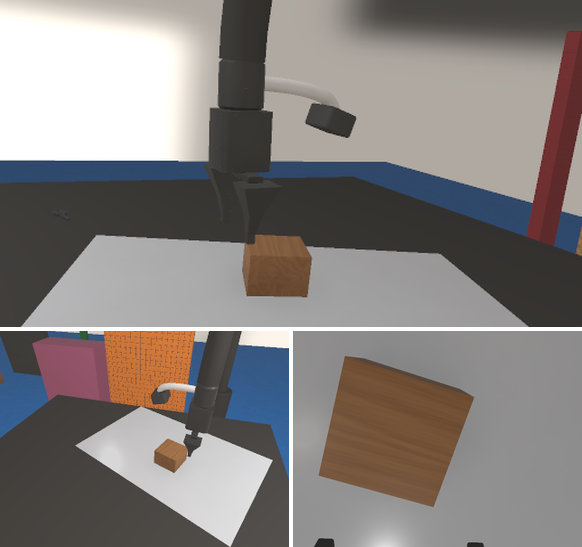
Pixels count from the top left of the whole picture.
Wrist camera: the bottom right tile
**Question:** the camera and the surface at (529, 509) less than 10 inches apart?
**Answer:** Yes

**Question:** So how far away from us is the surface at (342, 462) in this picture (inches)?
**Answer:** Somewhere near 5.0 inches.

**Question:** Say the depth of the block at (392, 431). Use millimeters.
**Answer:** Somewhere near 125 millimeters.

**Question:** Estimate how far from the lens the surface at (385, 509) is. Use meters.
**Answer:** 0.184 meters from the camera.

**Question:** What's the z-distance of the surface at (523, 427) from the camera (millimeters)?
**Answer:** The camera is 174 millimeters from the surface at (523, 427).

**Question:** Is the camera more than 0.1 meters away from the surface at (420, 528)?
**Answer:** Yes

